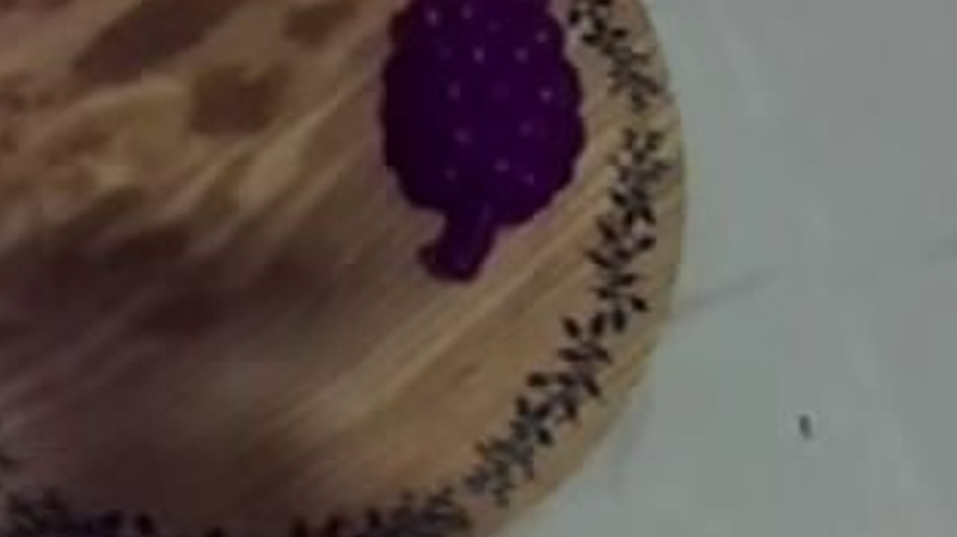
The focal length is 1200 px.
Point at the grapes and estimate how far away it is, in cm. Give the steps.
Location: (483, 84)
Edge pixels: (382, 123), (568, 61)
Apparent size = √((568 − 382)² + (123 − 61)²) = 196 px
True size ≈ 6.5 cm
Depth = focal length × true size ÷ apparent size = 1200 × 6.5 ÷ 196 = 39.8 cm
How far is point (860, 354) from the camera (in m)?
0.46
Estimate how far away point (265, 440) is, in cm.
36.0
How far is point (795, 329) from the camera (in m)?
0.45
